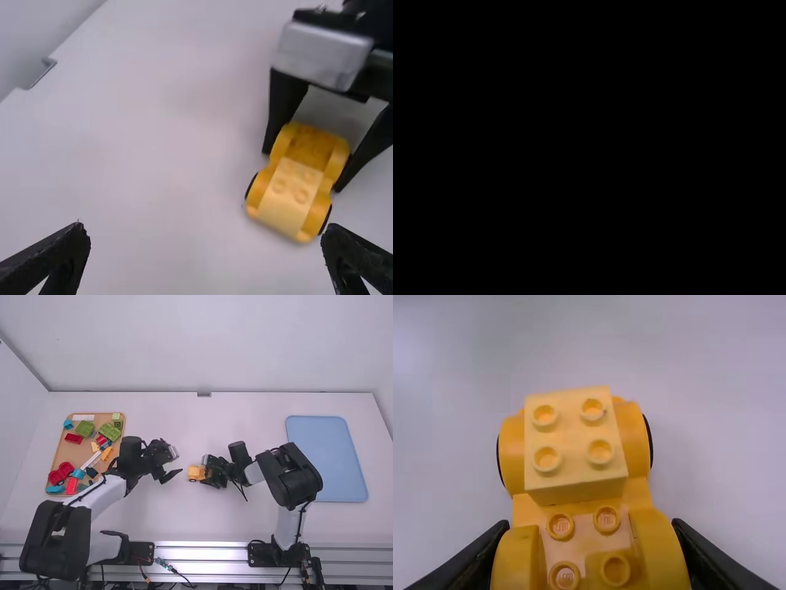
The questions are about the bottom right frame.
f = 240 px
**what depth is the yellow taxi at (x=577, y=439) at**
Around 8.1cm.

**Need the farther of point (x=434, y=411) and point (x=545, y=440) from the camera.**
Point (x=434, y=411).

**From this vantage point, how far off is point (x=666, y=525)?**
Around 7.9cm.

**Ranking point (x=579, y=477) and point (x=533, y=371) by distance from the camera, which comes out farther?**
Point (x=533, y=371).

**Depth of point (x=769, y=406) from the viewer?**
Around 13.4cm.

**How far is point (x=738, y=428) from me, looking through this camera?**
Around 12.8cm.

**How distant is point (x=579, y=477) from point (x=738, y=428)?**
Around 10.0cm.

